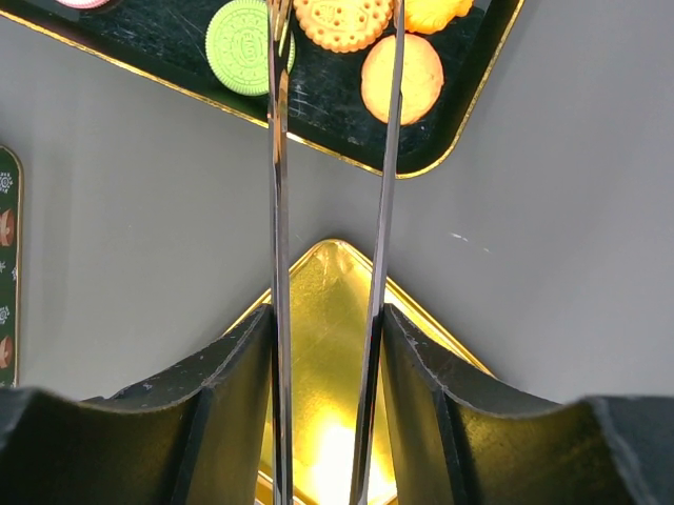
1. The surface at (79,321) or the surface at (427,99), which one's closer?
The surface at (427,99)
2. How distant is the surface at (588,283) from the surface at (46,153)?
0.33 meters
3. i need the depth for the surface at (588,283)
0.25 meters
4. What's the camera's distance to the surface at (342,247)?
0.24 meters
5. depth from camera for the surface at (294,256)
0.25 meters
